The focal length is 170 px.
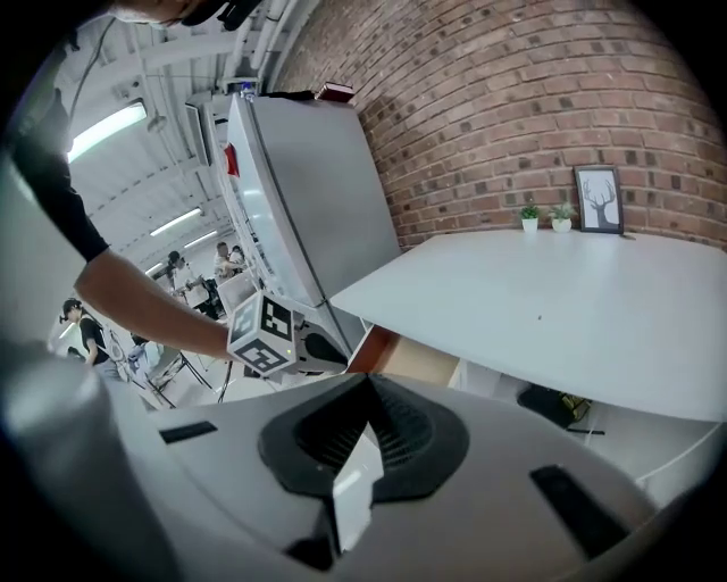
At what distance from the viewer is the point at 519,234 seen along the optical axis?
45.2 cm

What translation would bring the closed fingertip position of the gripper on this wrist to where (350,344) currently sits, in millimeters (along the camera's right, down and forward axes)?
(-66, 192, 662)

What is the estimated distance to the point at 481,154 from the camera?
0.46m

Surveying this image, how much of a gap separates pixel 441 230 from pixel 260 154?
0.79 m

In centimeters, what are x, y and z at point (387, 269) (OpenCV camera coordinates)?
(7.0, -7.0, 55.3)

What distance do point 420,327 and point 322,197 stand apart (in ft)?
1.93

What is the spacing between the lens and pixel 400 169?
2.383ft

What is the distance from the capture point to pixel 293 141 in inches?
19.05

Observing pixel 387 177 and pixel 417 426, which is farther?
pixel 387 177

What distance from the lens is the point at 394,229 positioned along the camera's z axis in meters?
0.95

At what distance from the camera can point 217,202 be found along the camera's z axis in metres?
3.28

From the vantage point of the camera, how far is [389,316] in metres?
0.32

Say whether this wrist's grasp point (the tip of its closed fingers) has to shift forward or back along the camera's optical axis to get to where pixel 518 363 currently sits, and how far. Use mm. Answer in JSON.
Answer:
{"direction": "forward", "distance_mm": 37}

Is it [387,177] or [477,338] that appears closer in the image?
[477,338]

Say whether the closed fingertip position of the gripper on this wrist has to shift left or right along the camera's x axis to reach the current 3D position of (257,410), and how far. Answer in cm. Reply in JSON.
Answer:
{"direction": "left", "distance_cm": 3.6}

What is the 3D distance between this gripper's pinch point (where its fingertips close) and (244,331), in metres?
0.15

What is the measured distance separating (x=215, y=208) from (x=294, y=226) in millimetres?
4919

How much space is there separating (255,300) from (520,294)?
1.314 feet

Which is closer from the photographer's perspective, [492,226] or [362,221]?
[492,226]

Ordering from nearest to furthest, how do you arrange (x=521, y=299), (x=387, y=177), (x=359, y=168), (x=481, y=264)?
(x=521, y=299), (x=481, y=264), (x=359, y=168), (x=387, y=177)

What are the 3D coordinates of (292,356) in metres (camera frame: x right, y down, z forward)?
(-0.092, 0.081, 0.198)

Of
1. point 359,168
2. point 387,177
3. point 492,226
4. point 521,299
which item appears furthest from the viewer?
point 387,177

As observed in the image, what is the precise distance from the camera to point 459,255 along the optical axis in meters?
0.47

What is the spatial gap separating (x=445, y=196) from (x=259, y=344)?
2.659ft

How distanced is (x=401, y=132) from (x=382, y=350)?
0.93m

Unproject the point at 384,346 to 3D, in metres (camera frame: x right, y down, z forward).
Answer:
(0.063, 0.189, 0.580)

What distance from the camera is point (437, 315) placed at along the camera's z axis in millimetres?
271
